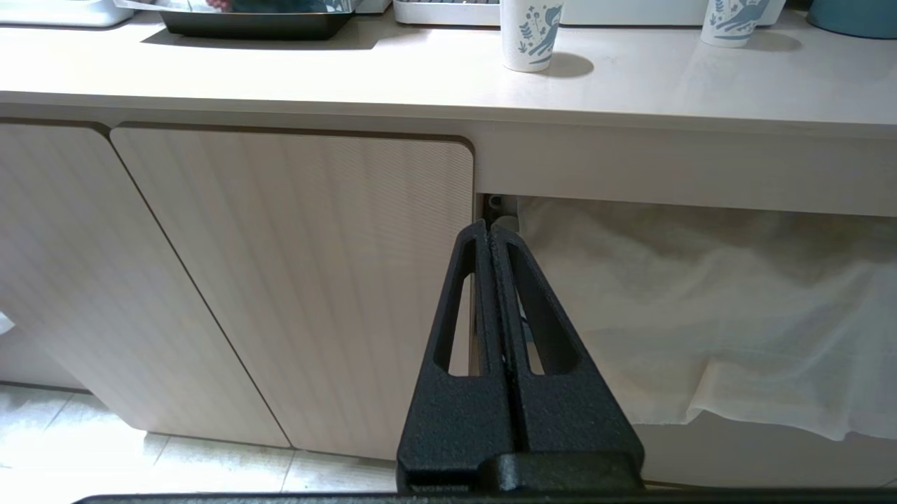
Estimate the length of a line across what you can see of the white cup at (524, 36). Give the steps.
True size: about 5.5 cm
Edge pixels: (502, 36), (556, 36)
Apparent size = 556 - 502 = 54 px
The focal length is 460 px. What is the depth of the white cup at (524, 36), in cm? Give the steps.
Depth = focal length * true size / apparent size = 460 * 5.5 / 54 = 46.9 cm
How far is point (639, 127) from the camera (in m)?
0.433
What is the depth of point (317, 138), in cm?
47.5
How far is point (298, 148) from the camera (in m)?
0.484
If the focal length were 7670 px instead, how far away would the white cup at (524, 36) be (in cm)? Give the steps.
Depth = focal length * true size / apparent size = 7670 * 5.5 / 54 = 781.2 cm
